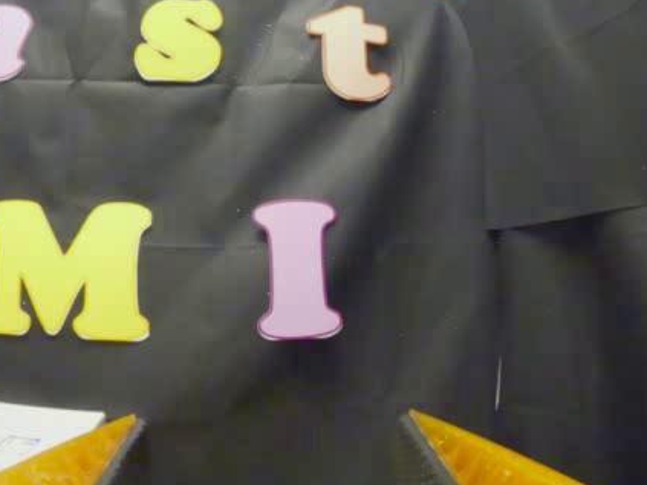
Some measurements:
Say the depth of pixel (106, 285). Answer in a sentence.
I'd estimate 87.9 cm.

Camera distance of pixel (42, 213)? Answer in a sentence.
It's roughly 86.1 cm from the lens.

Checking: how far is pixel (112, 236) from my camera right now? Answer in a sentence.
It's about 89.5 cm away.

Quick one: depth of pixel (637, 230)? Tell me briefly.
Roughly 64.4 cm.

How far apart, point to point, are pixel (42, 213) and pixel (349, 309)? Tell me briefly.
Just about 66.5 cm.

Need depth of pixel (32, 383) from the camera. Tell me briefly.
82.0 cm, roughly.

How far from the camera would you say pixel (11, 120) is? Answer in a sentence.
The depth is 85.0 cm.

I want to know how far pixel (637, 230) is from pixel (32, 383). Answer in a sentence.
I'd say 113.4 cm.

